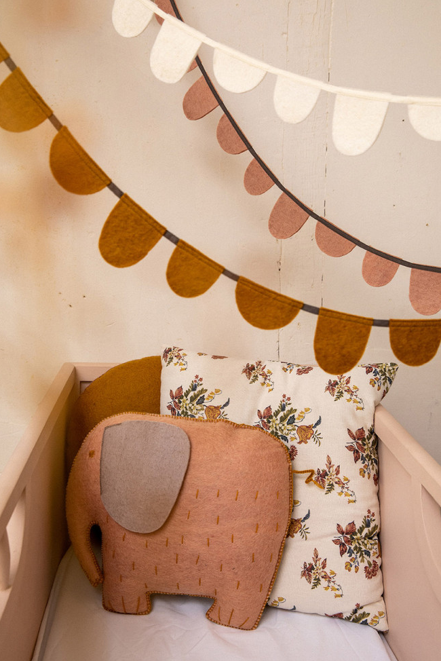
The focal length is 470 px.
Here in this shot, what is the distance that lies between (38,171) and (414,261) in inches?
34.3

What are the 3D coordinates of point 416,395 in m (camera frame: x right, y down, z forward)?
(0.48, 0.16, 1.15)

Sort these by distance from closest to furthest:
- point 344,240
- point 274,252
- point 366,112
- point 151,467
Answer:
point 366,112, point 151,467, point 344,240, point 274,252

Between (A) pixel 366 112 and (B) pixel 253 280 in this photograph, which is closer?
(A) pixel 366 112

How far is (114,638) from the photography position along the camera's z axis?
0.71m

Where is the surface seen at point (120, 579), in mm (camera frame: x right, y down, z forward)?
(-159, 396, 757)

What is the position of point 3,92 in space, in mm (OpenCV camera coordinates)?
(-309, -339, 675)

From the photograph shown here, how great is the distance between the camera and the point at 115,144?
1037 mm

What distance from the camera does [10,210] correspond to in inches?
41.4

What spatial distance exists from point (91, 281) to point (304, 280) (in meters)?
0.49

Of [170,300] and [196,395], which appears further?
[170,300]

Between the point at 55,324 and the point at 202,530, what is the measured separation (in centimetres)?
60

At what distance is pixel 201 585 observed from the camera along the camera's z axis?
0.75 metres

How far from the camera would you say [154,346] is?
1.13m

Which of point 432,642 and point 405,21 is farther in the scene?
point 405,21

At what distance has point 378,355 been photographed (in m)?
1.14

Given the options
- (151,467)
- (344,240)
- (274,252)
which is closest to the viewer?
(151,467)

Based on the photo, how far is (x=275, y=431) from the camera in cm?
83

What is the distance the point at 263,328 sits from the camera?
91 cm

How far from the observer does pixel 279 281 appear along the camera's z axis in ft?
3.63

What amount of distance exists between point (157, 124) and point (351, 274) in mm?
549

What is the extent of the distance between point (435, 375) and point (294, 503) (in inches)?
21.5

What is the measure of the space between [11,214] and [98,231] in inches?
7.5
